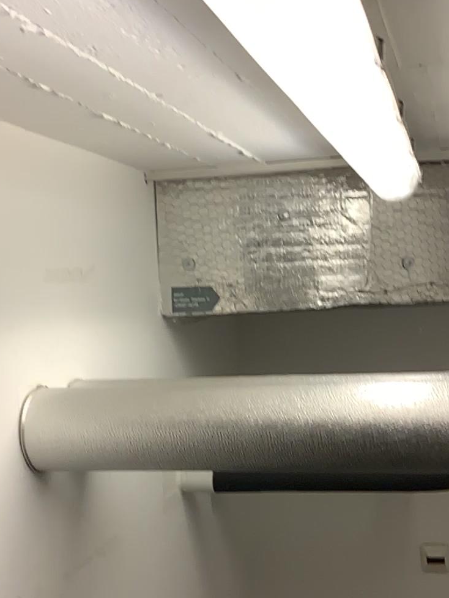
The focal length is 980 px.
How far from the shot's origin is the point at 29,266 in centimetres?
170

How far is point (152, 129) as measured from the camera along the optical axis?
1.77m

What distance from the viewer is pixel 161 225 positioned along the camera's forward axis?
2.39 meters

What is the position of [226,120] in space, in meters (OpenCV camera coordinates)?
(0.00, -0.31, 1.71)

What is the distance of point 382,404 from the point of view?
1.48m

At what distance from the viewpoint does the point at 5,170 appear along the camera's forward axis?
164cm

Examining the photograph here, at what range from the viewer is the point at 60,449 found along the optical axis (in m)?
1.60

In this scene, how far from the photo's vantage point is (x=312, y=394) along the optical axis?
5.05ft

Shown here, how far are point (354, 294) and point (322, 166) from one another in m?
0.34

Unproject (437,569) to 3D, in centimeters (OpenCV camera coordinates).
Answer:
(67, 85, 307)

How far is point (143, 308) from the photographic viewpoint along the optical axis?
89.8 inches

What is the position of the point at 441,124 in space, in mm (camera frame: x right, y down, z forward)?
(415, -333, 1876)

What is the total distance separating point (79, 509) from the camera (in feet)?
6.09

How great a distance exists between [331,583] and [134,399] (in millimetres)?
1772
